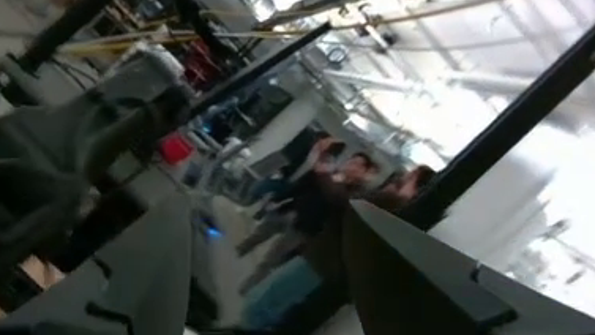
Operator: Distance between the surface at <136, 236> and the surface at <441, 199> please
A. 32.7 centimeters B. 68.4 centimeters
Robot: B. 68.4 centimeters
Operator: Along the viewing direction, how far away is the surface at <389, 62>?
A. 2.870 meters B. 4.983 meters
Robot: B. 4.983 meters
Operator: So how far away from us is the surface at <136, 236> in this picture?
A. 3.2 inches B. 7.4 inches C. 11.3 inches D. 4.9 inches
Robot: A. 3.2 inches
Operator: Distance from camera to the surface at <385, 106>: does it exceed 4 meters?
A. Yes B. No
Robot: A. Yes
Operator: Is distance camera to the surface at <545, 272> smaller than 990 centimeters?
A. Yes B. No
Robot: A. Yes
